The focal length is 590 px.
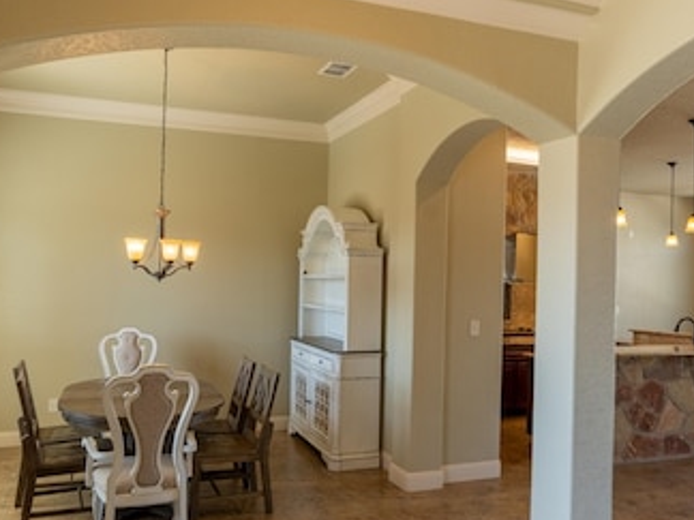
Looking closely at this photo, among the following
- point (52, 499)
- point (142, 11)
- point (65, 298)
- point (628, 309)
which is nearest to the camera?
point (142, 11)

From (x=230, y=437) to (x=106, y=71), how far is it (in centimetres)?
306

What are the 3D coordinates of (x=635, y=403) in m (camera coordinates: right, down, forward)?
(2.65, 1.34, 5.61)

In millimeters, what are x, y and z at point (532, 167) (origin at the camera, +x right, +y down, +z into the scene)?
(2505, -1252, 8247)

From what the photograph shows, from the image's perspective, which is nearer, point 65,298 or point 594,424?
point 594,424

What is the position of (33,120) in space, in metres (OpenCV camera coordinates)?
(-2.90, -1.28, 5.25)

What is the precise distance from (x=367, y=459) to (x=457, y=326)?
1359 mm

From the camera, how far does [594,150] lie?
312cm

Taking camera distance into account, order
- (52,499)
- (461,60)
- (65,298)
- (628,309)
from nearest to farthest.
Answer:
(461,60), (52,499), (65,298), (628,309)

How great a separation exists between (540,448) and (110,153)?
177 inches

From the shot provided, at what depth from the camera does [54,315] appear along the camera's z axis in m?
5.28

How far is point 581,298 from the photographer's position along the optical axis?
9.98 ft

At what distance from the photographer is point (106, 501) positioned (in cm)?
308

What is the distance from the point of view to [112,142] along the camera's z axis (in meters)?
5.51

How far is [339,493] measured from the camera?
437 cm

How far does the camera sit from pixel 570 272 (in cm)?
307

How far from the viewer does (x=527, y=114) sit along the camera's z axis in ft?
10.0

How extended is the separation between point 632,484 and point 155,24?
4912mm

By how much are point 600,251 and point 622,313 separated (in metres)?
7.68

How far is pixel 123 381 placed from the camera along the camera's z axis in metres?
2.98

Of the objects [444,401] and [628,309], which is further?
[628,309]

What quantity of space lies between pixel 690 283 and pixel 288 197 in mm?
7991

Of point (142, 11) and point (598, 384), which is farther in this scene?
point (598, 384)
